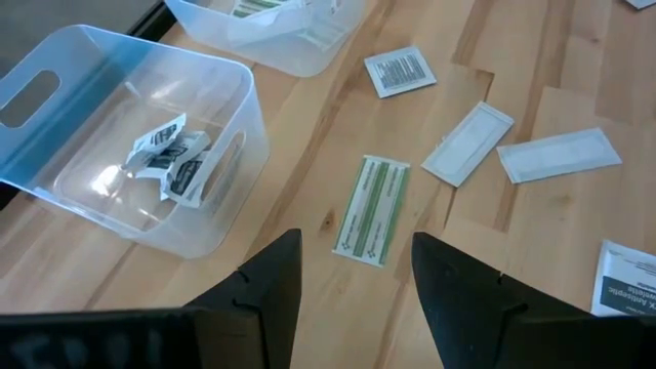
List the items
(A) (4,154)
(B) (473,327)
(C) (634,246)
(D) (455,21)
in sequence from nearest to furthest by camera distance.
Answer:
(B) (473,327) → (C) (634,246) → (A) (4,154) → (D) (455,21)

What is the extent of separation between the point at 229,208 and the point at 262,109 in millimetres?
111

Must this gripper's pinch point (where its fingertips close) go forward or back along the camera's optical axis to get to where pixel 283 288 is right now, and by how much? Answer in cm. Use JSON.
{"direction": "back", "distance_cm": 3.1}

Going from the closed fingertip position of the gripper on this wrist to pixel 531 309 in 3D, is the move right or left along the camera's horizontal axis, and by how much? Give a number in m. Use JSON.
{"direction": "right", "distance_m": 0.026}

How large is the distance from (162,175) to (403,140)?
20.3 cm

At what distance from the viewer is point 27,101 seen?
26.8 cm

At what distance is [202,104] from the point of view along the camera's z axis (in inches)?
12.96

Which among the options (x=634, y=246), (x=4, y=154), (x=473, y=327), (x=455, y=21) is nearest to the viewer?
(x=473, y=327)

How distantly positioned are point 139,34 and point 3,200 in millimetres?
207

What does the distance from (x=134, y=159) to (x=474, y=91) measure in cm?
30.3

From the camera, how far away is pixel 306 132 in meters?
0.302

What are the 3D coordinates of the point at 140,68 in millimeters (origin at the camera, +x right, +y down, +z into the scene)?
(-179, -113, 311)

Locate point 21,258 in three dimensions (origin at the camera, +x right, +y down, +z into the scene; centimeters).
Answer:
(-25.6, 5.9, 27.2)

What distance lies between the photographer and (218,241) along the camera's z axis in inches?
10.23

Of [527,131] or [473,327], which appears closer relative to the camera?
[473,327]

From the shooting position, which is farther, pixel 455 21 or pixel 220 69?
pixel 455 21

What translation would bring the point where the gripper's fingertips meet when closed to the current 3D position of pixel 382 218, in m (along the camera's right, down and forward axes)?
(0.030, 0.005, 0.148)

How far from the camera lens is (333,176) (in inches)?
10.97

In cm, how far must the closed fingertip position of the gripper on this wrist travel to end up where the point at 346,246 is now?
14.4

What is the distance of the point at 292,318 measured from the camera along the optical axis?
0.293 feet

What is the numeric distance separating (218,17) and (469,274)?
1.081 feet

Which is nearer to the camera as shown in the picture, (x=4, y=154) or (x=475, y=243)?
(x=475, y=243)

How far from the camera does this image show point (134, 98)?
0.340m

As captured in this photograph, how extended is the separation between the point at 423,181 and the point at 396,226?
45 mm

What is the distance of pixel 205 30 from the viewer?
34.1cm

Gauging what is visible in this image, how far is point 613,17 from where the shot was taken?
1.083ft

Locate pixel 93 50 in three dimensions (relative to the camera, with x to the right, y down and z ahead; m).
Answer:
(-0.213, -0.123, 0.295)
